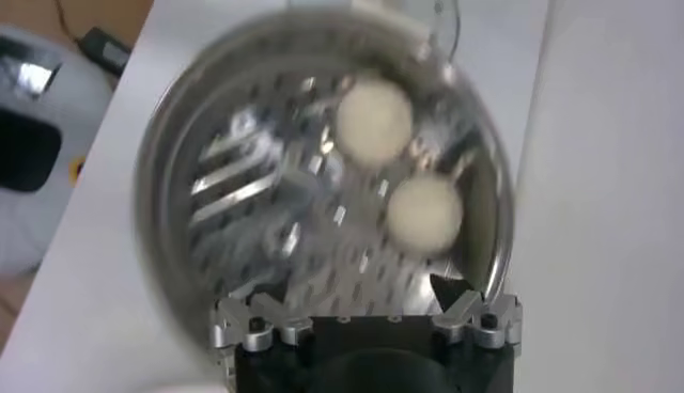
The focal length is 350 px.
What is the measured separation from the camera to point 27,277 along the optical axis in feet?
2.748

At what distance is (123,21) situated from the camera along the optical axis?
3.571ft

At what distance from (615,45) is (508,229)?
1.342ft

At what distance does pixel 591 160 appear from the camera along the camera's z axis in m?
0.496

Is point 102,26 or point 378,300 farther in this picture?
point 102,26

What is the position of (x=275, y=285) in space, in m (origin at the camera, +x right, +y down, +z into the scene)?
(-0.060, 0.072, 0.306)

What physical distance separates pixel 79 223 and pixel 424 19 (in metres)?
0.557

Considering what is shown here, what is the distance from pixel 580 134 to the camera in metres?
0.523

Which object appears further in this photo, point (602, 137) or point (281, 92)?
point (602, 137)

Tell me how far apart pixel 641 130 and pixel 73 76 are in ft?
3.700

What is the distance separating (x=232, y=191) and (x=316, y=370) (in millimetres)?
206

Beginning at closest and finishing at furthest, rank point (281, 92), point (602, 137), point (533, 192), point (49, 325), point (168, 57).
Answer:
point (281, 92) < point (49, 325) < point (168, 57) < point (602, 137) < point (533, 192)

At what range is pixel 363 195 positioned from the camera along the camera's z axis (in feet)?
1.116

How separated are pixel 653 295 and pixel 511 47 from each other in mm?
438

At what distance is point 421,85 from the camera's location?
0.329 m

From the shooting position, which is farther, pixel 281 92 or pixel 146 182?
pixel 281 92

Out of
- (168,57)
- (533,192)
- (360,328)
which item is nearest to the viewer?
(360,328)

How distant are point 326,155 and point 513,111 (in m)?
0.414

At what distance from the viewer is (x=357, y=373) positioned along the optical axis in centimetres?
12.9

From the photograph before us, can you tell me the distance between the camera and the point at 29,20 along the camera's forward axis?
101.7 cm

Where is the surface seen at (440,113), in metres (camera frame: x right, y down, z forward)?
(0.093, -0.086, 0.340)

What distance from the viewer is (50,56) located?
819mm

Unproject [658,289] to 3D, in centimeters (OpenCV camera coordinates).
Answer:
(34.1, 9.4, 37.8)
